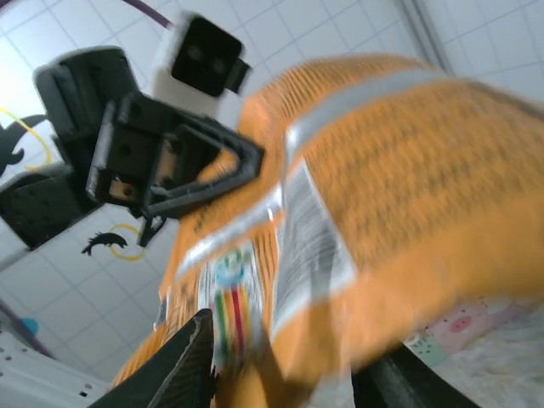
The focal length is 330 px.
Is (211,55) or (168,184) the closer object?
(168,184)

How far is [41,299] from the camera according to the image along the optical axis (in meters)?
0.65

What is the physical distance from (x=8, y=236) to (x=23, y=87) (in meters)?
0.43

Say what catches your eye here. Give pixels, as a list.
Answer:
- big orange packet (399, 195)

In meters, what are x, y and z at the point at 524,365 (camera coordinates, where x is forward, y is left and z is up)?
(0.350, -0.266, -0.172)

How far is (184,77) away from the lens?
0.21 m

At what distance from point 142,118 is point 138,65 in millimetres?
503

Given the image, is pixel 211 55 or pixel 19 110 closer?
pixel 211 55

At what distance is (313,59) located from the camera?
0.68 meters

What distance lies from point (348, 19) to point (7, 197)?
667 mm

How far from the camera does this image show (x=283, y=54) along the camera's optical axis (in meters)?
0.67

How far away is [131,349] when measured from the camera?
702 millimetres

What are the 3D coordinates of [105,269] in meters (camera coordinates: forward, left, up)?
(0.663, 0.340, -0.131)

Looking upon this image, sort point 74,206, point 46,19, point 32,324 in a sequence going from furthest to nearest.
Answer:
point 32,324 > point 46,19 > point 74,206

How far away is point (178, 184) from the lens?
19.3 centimetres

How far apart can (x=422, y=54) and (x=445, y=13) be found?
0.287 feet

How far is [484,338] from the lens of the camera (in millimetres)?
400

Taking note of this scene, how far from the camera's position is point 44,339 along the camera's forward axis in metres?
0.66
